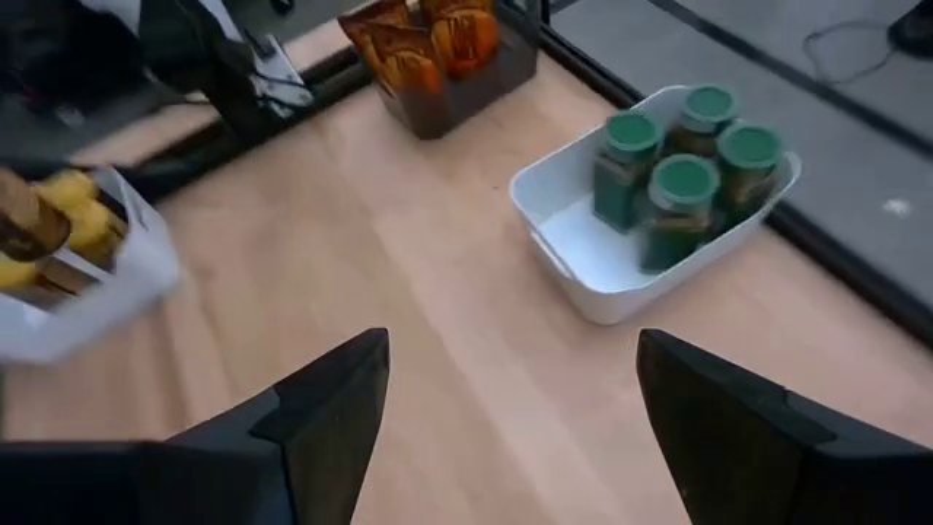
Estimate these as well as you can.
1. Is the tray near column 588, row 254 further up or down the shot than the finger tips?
up
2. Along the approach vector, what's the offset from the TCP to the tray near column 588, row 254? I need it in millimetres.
about 320 mm
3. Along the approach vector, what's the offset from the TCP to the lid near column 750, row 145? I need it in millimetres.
about 250 mm
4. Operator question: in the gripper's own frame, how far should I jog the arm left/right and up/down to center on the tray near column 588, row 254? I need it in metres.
0.101 m to the right / 0.090 m down
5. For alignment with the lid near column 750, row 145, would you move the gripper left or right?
right
